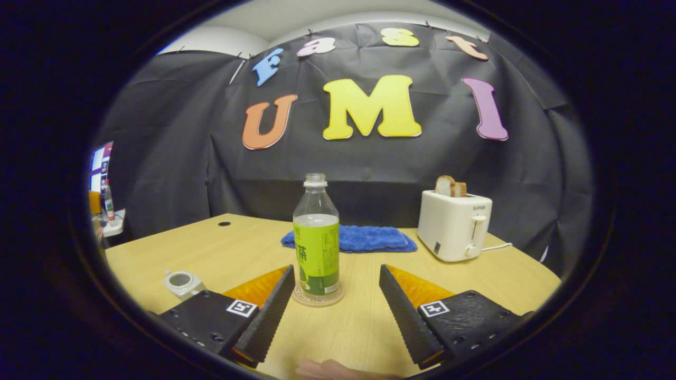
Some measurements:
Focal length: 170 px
* **width across the bottle at [315, 214] (millimetres):** 59
* **farther target (the blue towel, the bottle at [315, 214]):** blue towel
